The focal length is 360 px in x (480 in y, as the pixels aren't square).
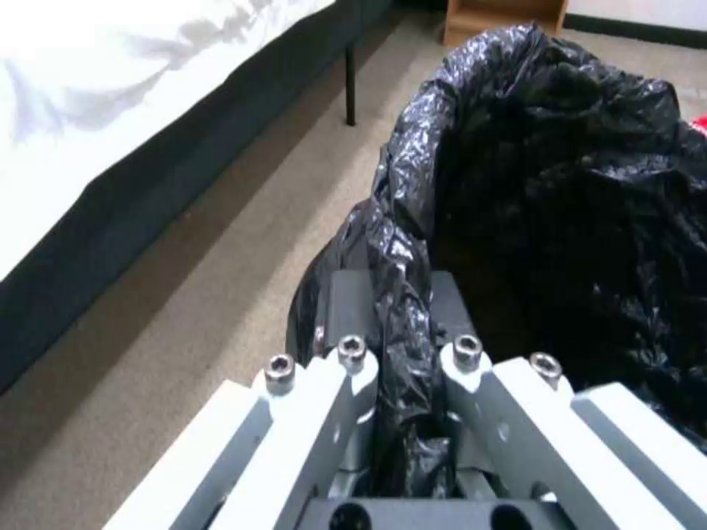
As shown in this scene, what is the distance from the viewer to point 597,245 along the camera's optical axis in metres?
0.20

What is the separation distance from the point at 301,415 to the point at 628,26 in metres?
1.94

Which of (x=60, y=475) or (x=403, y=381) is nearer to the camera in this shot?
(x=403, y=381)

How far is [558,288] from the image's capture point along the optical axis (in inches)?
8.33

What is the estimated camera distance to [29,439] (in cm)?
50.2

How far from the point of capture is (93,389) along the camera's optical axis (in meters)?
0.55

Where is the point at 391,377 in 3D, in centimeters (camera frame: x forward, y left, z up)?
(9.2, -1.0, -2.2)

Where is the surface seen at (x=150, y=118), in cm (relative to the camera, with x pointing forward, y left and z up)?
(35.3, 20.0, 10.9)

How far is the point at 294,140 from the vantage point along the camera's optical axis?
98.2 centimetres

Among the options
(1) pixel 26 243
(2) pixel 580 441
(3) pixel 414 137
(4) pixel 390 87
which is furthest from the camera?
(4) pixel 390 87

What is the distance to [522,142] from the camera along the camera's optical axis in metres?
0.18

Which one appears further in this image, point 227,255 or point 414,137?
point 227,255

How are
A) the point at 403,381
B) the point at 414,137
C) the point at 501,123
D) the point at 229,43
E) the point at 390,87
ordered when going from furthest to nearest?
the point at 390,87 → the point at 229,43 → the point at 501,123 → the point at 414,137 → the point at 403,381

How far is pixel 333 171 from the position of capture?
89.8 cm

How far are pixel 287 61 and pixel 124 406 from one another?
0.48 m

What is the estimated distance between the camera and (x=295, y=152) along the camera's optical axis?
94.7cm

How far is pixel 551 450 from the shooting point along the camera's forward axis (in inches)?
2.56

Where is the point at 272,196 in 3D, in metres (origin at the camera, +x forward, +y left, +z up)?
(0.834, 0.186, 0.120)

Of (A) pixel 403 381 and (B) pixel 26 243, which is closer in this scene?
(A) pixel 403 381

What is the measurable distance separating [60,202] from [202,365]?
1.129 ft

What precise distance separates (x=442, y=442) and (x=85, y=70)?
0.34 metres

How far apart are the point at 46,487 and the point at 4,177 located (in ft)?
1.26

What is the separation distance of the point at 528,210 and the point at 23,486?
642mm
